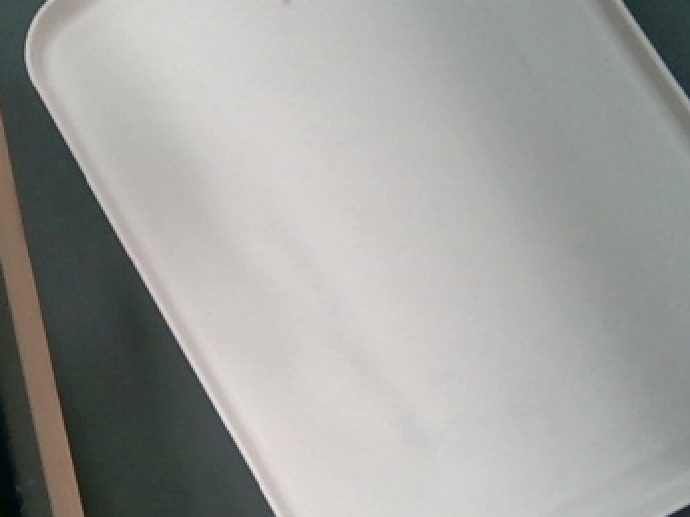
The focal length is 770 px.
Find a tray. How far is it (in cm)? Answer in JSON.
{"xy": [486, 309], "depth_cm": 38.2}
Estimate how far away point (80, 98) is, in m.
0.419
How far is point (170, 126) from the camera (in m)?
0.411
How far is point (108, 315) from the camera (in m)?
0.413
